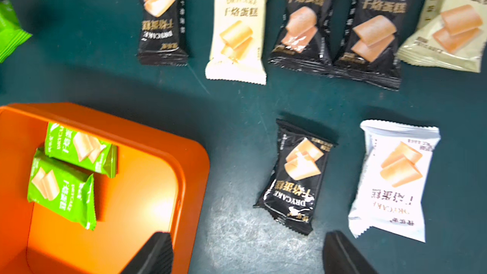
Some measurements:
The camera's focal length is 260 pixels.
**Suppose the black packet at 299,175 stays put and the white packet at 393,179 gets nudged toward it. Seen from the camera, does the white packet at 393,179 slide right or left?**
left

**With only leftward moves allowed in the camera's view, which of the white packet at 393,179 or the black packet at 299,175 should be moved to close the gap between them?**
the white packet

